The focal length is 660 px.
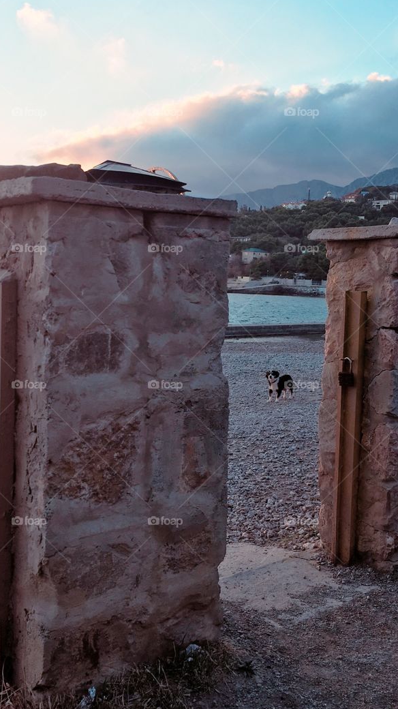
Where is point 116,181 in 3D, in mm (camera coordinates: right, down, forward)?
(-340, -716, 2732)

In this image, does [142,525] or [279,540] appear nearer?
[142,525]

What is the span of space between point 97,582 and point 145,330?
1007mm

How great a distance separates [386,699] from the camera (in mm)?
2810

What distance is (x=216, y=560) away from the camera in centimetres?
297

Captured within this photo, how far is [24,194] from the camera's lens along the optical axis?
7.86 ft

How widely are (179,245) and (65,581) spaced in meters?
1.41

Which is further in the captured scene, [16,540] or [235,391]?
[235,391]

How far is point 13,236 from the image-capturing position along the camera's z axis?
260 centimetres

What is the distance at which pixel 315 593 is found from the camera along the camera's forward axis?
12.6ft

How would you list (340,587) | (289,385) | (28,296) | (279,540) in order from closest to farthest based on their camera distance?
(28,296) → (340,587) → (279,540) → (289,385)

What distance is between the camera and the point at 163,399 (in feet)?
9.04

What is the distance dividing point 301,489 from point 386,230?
2775 millimetres

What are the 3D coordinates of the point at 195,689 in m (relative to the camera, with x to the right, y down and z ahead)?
(-0.02, 1.36, 2.70)

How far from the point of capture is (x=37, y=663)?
249 cm

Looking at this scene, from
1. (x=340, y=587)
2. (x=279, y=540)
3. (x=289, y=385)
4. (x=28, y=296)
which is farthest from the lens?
(x=289, y=385)

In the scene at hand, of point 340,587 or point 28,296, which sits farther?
point 340,587

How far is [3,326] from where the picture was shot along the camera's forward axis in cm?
255

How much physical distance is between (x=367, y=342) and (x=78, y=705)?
265 cm

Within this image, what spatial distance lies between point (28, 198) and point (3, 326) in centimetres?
50

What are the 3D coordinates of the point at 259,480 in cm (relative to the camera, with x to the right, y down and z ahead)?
(57, 118, 621)

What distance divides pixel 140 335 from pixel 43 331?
42cm

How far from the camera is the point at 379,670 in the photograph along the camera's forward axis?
3.03 metres
